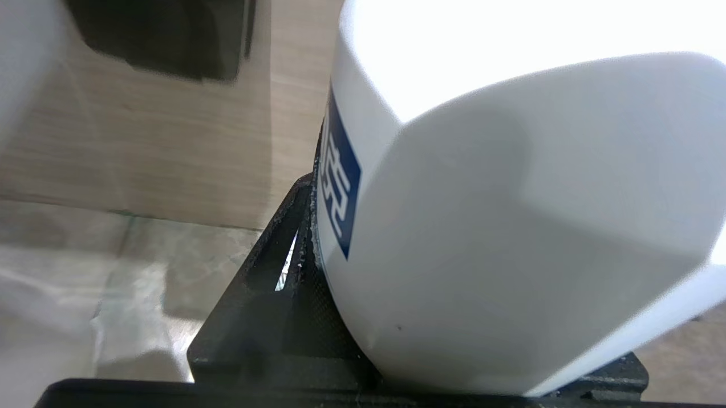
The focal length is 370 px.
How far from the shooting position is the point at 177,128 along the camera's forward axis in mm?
376

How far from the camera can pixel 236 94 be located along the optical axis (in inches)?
13.25

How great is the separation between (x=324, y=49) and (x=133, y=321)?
39.9 centimetres

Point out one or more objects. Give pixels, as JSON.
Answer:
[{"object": "cleaner", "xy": [511, 227]}]

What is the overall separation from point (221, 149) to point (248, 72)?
116mm

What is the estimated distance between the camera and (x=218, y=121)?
14.48 inches

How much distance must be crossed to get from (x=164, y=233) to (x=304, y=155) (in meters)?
0.26

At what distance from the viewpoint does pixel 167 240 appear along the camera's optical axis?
1.690 feet

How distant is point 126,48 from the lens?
0.26 meters

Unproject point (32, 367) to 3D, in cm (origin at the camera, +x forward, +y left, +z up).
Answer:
(38.9, 35.4, -17.6)

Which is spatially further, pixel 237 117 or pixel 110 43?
pixel 237 117

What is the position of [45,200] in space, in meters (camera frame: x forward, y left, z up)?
(0.487, 0.426, 0.004)

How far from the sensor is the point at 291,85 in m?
0.33

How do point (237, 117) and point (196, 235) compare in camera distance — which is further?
point (196, 235)

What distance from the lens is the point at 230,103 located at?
1.136 feet

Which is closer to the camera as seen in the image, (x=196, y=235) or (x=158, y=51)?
(x=158, y=51)

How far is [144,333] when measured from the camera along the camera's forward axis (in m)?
0.44

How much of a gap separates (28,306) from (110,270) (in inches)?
3.36
